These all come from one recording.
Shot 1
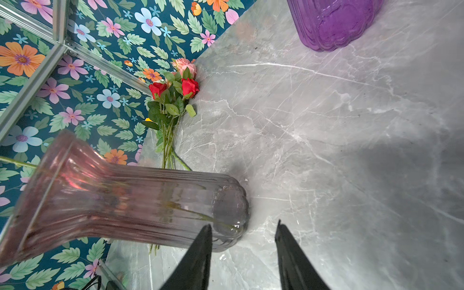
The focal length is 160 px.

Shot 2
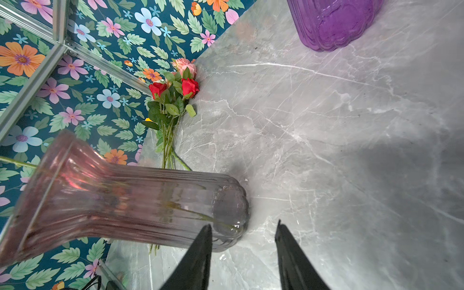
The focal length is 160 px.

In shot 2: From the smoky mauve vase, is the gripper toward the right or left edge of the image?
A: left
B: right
B
